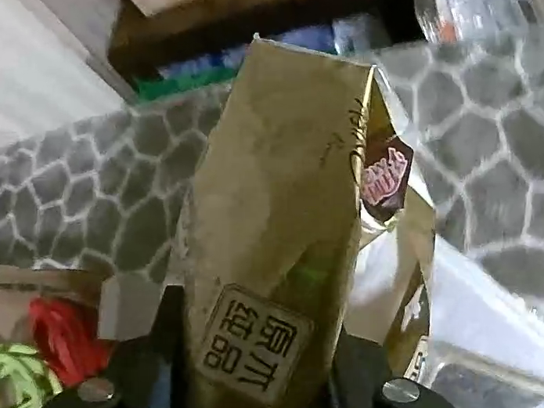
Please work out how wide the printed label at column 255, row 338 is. ~0.019 metres
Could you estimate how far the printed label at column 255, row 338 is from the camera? ~0.090 metres
